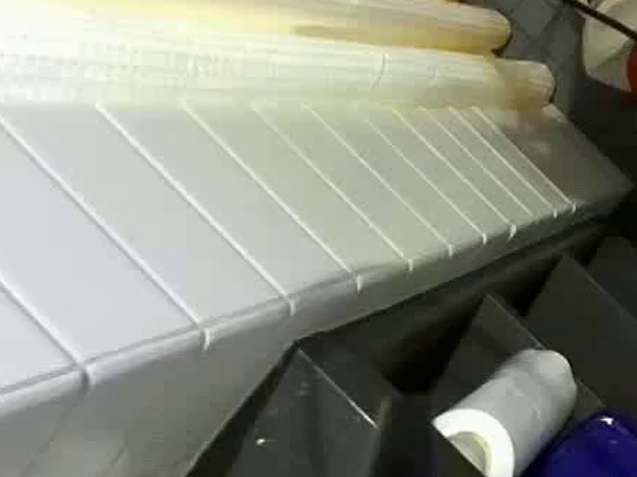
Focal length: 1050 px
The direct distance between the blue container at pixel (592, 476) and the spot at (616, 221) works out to 66.4cm.
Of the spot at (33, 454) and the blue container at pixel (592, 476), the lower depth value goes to the spot at (33, 454).
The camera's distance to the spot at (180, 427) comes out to 55.5cm.
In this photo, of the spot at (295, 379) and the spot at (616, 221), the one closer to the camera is the spot at (295, 379).
